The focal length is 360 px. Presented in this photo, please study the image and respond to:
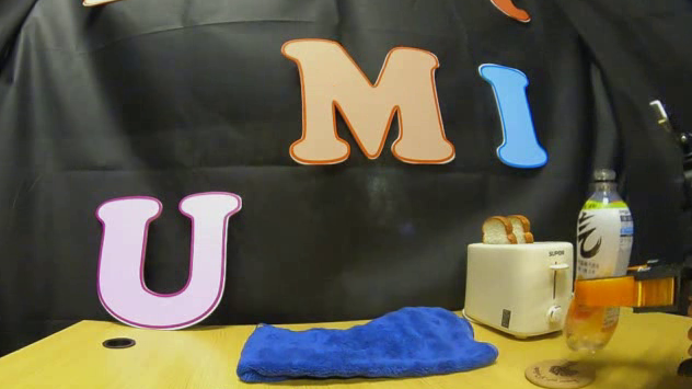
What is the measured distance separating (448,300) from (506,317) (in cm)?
25.2

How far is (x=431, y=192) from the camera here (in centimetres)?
87.3

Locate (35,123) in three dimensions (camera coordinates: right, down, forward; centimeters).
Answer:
(-85.9, -28.1, 69.8)

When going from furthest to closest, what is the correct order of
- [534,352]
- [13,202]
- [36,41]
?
[36,41]
[13,202]
[534,352]

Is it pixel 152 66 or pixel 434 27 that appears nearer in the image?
pixel 152 66

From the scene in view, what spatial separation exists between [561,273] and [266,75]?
0.830 meters

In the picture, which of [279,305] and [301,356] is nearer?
[301,356]

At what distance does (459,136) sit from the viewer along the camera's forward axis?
2.978ft

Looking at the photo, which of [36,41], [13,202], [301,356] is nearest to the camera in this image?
[301,356]

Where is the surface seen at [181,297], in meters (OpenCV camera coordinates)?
(-0.354, 0.253, 0.669)

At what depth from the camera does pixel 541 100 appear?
1.002 metres

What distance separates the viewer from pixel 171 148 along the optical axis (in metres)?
0.791

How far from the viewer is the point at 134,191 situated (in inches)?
30.24

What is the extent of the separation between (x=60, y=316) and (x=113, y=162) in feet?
1.631

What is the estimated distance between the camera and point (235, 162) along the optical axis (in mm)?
803

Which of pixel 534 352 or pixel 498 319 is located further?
pixel 498 319

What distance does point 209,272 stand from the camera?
70.1 centimetres

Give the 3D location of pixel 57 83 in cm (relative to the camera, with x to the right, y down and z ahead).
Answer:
(-82.3, -42.8, 74.4)

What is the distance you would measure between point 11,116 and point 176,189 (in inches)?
24.61

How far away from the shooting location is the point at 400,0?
0.947m

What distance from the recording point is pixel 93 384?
0.938ft

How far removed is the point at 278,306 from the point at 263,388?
1.349 ft

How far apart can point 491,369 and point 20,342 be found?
1.116 m
